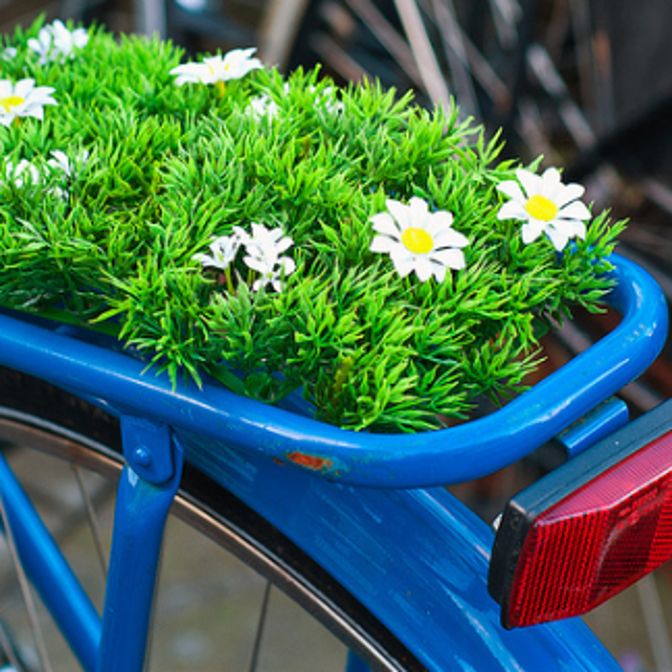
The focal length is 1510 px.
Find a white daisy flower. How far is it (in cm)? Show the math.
Pixel: (417, 239)
Edges: (372, 216), (463, 264)
Size in pixels = √((463 - 372)² + (264 - 216)²) = 103 px
Real size ≈ 3.4 cm
Depth = focal length × real size / size in pixels = 1510 × 3.4 / 103 = 49.8 cm
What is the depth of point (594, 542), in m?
0.479
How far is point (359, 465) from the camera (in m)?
0.469
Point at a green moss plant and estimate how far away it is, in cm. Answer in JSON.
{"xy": [212, 216], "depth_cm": 52.1}
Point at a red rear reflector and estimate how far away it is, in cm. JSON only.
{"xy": [619, 507], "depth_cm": 47.8}
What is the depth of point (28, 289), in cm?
53.5
